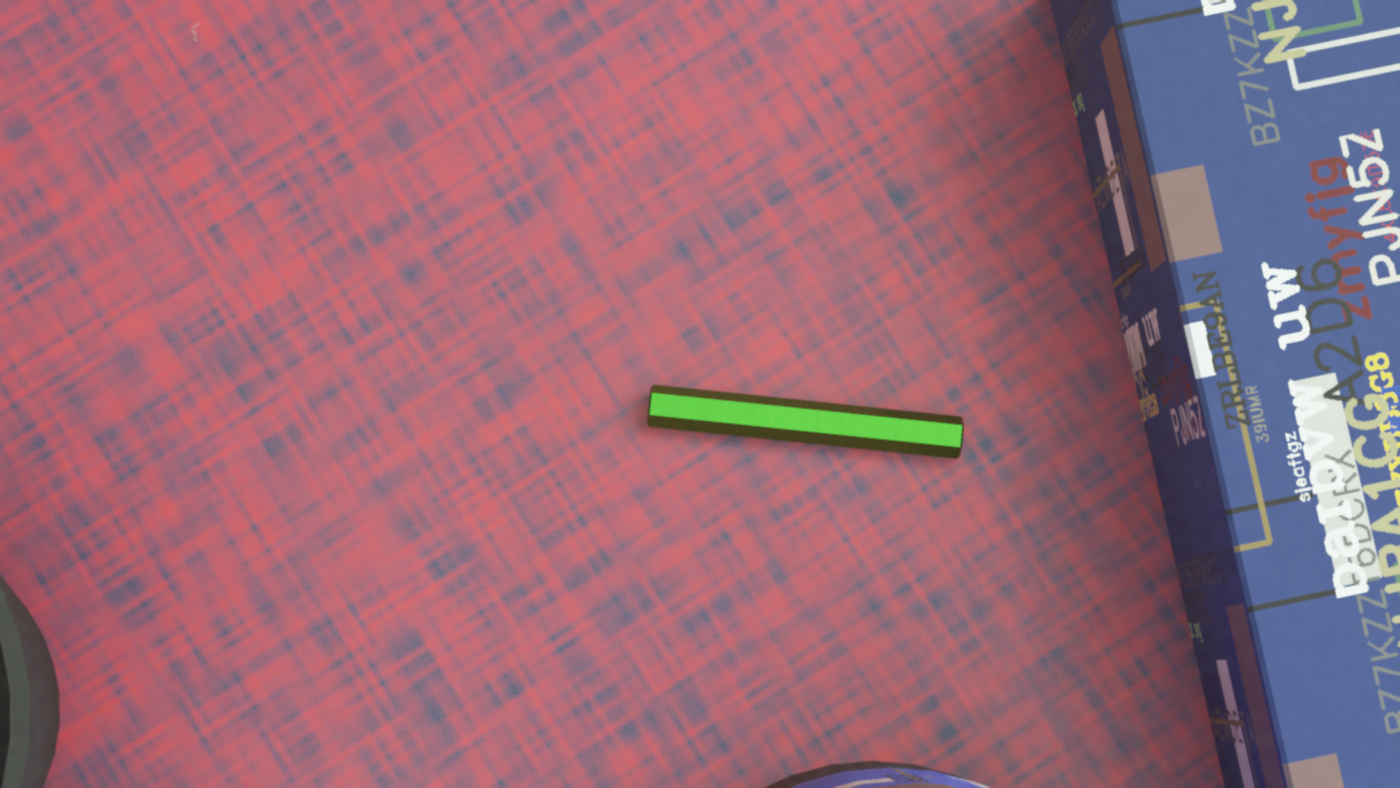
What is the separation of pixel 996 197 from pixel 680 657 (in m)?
0.10

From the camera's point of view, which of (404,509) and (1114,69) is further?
(404,509)

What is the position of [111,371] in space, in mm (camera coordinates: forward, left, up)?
(517, 108, 4)

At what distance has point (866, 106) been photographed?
0.52 metres

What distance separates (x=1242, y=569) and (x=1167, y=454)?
0.05 m

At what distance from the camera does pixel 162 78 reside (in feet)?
1.72

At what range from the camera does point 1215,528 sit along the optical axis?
470 mm

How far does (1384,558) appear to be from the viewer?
18.00 inches

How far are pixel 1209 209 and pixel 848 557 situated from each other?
0.321ft

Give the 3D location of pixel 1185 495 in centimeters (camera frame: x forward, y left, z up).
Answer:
(49.0, -8.4, -1.8)

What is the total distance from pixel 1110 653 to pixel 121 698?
0.18 metres

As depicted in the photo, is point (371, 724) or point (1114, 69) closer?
point (1114, 69)

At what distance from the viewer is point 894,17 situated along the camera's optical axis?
20.66 inches

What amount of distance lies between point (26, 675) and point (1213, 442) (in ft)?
0.63

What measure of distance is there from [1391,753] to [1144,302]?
8.9 cm

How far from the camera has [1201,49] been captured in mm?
465

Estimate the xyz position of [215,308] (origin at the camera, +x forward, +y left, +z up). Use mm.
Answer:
(519, 89, 16)

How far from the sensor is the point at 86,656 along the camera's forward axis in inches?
20.17

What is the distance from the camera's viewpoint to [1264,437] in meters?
0.46

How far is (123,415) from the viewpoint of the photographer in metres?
0.52
